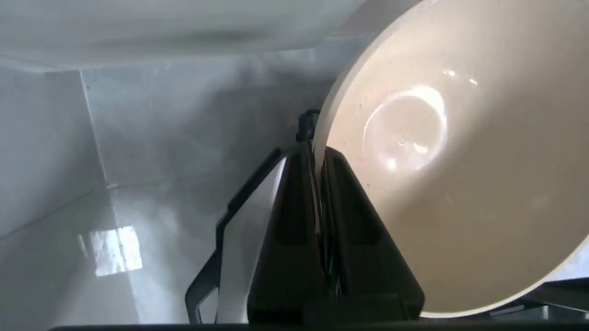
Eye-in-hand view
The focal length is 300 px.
Pixel (x=184, y=93) is at a depth of 60.4 centimeters.
Pixel (x=5, y=249) lies at roughly 37.1 centimeters from the camera.
Pixel (x=111, y=128) appears at a camera distance of 59.9 centimeters.
As the crow flies, pixel (x=139, y=280) to pixel (x=111, y=128) is 35.0 centimeters.
In camera coordinates, pixel (x=168, y=120) has a depth of 61.1 centimeters.
distance from pixel (x=242, y=90) to pixel (x=5, y=249) is roughly 44.3 centimeters
The photo places pixel (x=12, y=72) at a depth of 41.3 centimeters.
